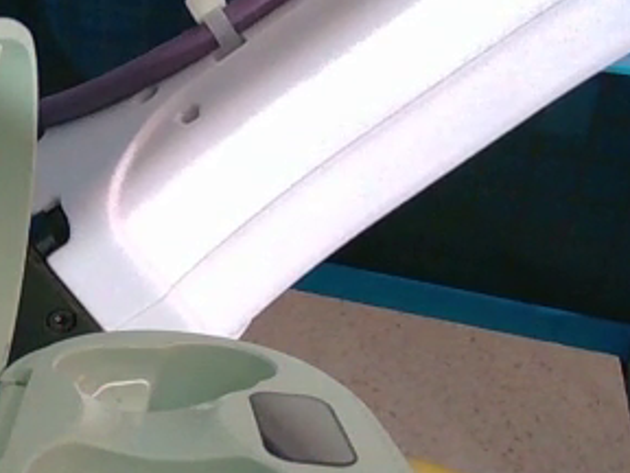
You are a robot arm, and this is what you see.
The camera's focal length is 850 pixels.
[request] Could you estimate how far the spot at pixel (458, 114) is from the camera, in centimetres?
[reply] 19.6 cm.
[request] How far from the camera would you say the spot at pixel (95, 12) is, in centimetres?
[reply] 71.4 cm.
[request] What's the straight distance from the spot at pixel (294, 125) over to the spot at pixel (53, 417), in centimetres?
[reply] 11.7 cm.
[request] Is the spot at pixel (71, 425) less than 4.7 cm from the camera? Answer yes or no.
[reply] No.
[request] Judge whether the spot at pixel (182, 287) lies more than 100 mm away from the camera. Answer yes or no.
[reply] Yes.
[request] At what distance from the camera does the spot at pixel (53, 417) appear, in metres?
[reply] 0.073 m.
